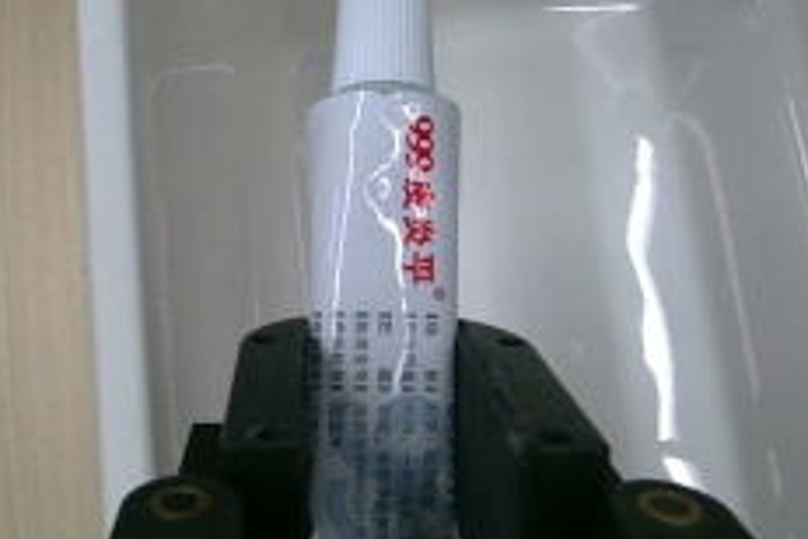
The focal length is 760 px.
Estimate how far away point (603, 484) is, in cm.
7.2
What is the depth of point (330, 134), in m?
0.107
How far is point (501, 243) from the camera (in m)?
0.227
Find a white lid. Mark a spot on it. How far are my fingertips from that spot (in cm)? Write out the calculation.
Where the fingertips would meet: pixel (363, 369), depth: about 11.2 cm
White lid: pixel (383, 26), depth: about 11.2 cm
Ahead = object depth - fingertip depth = 11.2 - 11.2 = 0.0 cm
Right of the fingertips: about 0.3 cm
Down from the fingertips: about -5.1 cm
Total distance = sqrt(ahead^2 + right^2 + down^2) = sqrt(0.0^2 + 0.3^2 + (-5.1)^2) = 5.1 cm
